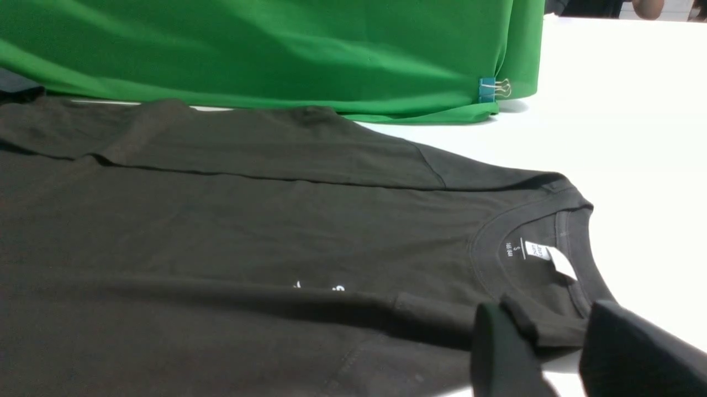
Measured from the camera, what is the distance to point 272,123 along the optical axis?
62.3 centimetres

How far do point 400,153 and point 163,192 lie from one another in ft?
0.817

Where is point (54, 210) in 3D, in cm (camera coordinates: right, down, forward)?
(-27.2, 0.2, 44.4)

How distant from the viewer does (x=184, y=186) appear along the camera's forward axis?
0.481m

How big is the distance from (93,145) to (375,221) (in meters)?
0.326

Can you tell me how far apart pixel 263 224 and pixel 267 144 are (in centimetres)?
16.0

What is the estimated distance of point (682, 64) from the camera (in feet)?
2.798

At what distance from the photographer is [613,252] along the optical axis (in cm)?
40.8

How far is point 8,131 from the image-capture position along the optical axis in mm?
576

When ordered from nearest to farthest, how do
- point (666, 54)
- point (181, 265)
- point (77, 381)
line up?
point (77, 381)
point (181, 265)
point (666, 54)

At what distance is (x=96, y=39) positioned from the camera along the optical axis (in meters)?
0.652

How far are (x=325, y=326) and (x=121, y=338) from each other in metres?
0.131

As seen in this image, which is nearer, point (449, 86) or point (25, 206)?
point (25, 206)

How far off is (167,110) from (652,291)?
543mm

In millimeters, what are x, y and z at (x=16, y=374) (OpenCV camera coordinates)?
(-209, 101, 301)

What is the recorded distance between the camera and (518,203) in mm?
473

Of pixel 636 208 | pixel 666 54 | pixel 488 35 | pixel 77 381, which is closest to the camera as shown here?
pixel 77 381

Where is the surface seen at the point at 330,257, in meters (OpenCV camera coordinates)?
(-0.027, 0.040, 0.398)

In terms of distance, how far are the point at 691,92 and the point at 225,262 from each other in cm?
71.7

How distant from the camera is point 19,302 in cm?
35.0

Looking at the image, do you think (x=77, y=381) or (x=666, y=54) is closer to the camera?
(x=77, y=381)

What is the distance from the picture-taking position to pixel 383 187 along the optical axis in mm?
496

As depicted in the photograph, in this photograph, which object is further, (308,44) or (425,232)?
(308,44)
